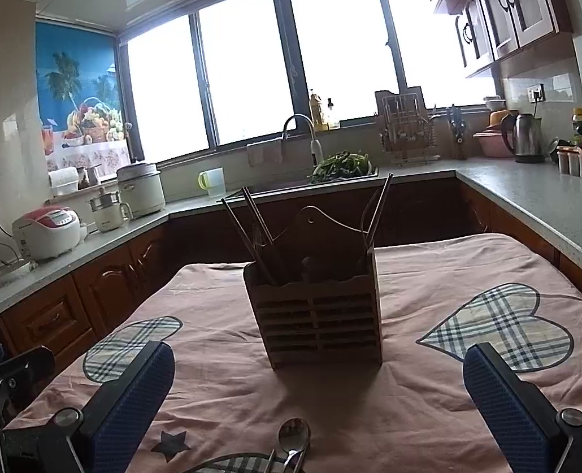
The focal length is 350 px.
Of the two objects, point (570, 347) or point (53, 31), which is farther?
point (53, 31)

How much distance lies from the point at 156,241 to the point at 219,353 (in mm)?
1334

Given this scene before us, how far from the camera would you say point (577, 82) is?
3.064 feet

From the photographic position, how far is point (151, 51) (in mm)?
2329

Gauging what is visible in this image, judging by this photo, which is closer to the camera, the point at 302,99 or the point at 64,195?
the point at 64,195

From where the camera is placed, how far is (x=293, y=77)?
214.9 centimetres

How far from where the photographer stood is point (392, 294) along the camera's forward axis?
1.812ft

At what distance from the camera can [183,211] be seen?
1.757 metres

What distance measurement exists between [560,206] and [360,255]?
1.886ft

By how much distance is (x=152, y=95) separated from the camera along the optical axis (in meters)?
2.437

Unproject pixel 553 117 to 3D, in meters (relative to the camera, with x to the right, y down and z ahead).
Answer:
(1.213, -0.571, 1.215)

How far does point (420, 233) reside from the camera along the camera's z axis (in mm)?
1495

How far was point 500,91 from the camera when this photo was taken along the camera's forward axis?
70.93 inches

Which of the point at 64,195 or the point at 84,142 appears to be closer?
the point at 64,195

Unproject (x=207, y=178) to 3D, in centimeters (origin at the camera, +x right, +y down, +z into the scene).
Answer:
(-49.8, -34.0, 200.5)

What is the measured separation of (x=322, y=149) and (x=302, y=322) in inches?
68.43

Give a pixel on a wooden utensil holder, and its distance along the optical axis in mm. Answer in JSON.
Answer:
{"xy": [321, 316], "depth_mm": 392}

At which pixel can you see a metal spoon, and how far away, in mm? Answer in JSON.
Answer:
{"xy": [295, 437], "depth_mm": 287}

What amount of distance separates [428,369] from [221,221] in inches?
57.85
